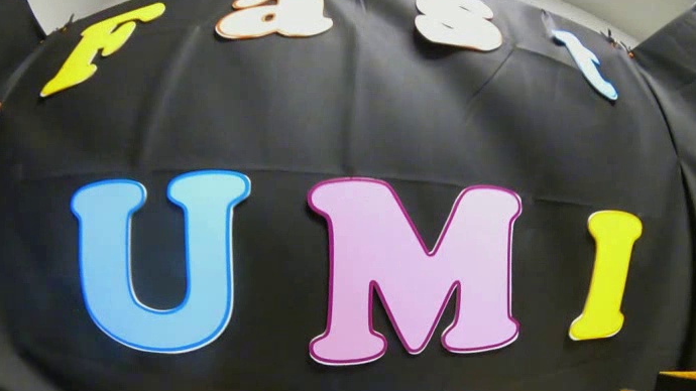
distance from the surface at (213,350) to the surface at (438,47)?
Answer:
Approx. 28.0 in.
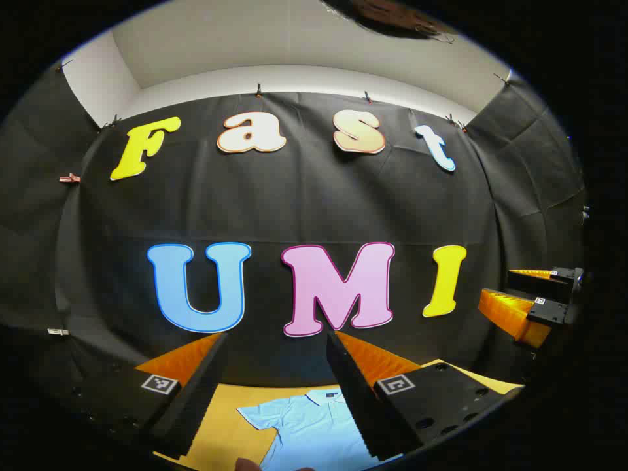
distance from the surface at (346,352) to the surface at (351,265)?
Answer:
Approx. 20.2 in.
